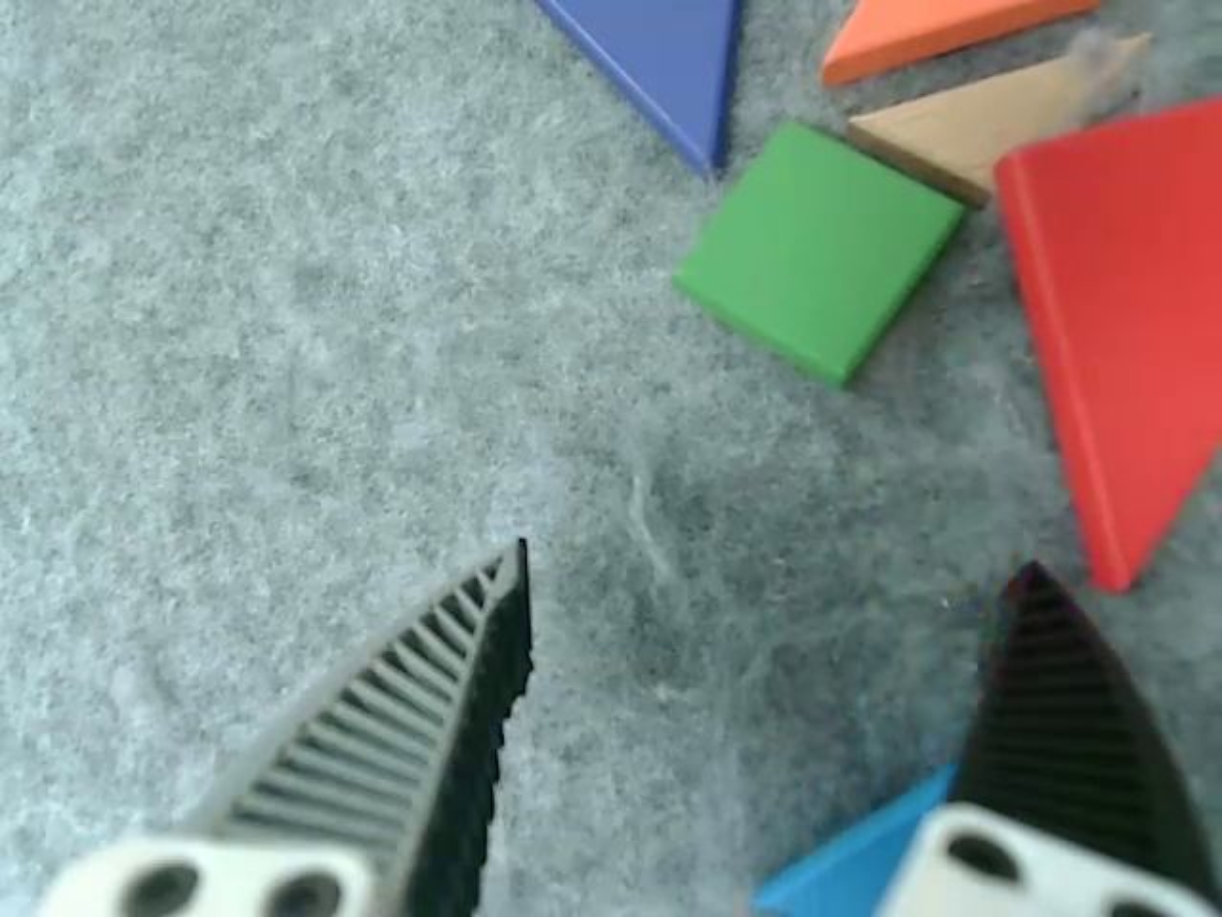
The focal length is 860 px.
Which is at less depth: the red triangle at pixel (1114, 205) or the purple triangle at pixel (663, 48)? The red triangle is closest.
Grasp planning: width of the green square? Around 3.4 cm, I'd say.
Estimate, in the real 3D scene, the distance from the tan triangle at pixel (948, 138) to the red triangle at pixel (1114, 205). My estimate is 2.8 cm.
